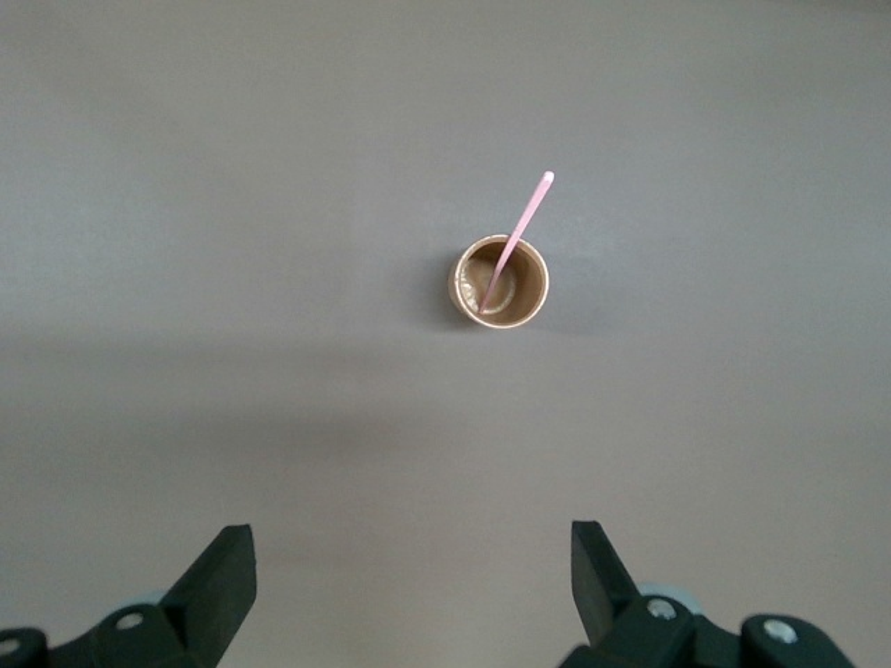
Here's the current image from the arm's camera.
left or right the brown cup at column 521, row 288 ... right
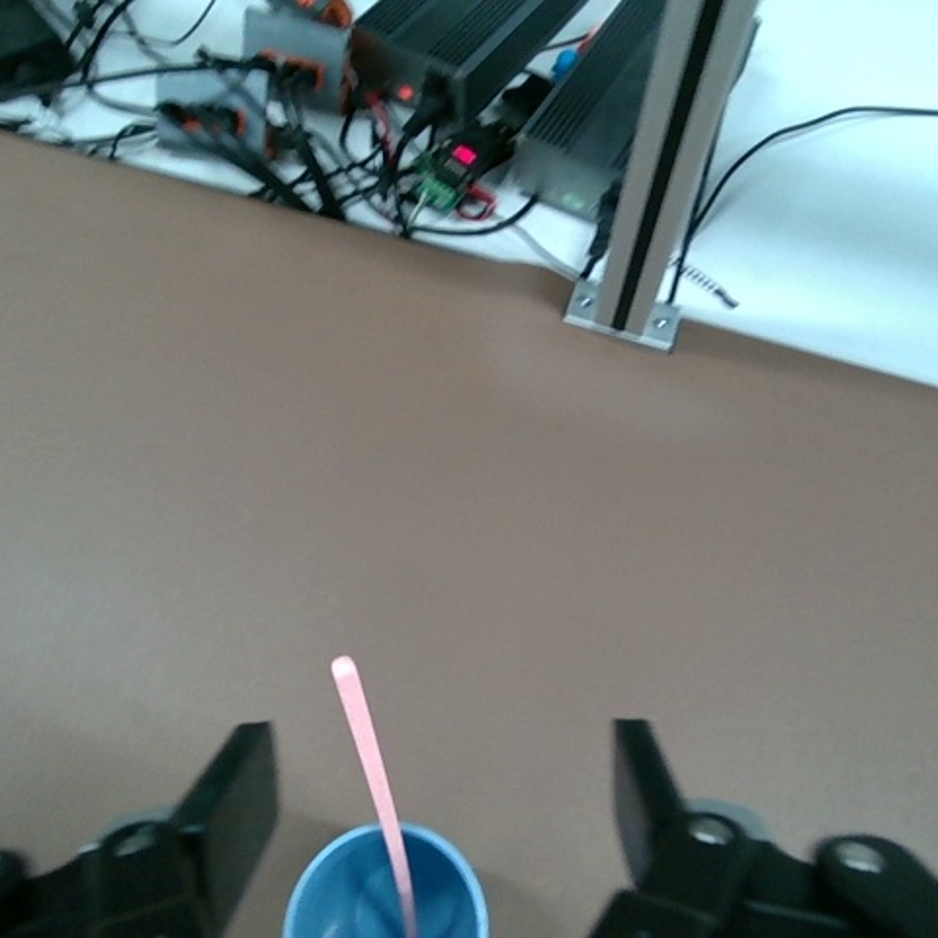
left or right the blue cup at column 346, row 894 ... left
